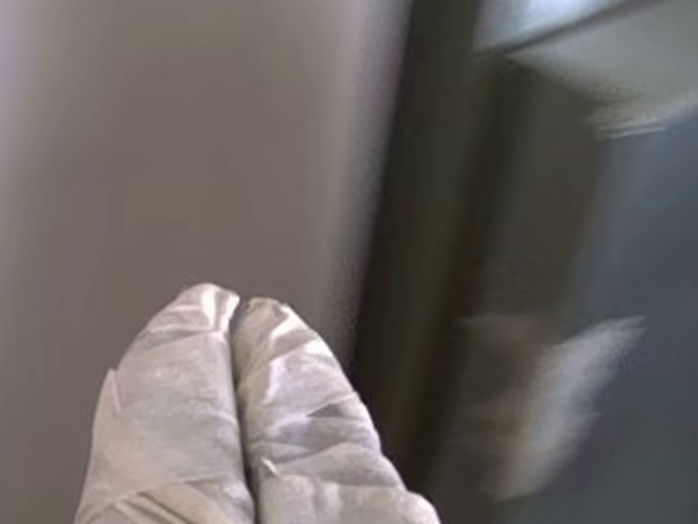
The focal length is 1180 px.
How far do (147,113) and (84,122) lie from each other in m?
0.026

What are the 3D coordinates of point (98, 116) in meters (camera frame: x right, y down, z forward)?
(-0.079, -0.045, 0.370)

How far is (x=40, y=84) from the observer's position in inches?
13.67

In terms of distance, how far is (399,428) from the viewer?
1.917 feet

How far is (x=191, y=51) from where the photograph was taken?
0.387 metres

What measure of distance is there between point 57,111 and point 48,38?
0.024 meters

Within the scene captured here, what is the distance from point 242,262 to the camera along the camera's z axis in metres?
0.464

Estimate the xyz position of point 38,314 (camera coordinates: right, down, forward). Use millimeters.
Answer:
(-106, 17, 394)

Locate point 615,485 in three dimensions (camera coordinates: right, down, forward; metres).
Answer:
(0.131, 0.115, 0.634)

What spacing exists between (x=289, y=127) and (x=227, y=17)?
0.062 metres

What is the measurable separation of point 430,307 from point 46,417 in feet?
0.625

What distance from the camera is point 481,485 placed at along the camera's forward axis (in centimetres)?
56.2

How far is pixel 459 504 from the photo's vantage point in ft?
1.900

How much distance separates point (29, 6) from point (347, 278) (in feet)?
0.753

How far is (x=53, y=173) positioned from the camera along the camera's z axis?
0.368 metres

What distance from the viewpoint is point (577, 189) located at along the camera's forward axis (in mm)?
466

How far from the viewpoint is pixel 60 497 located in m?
0.452
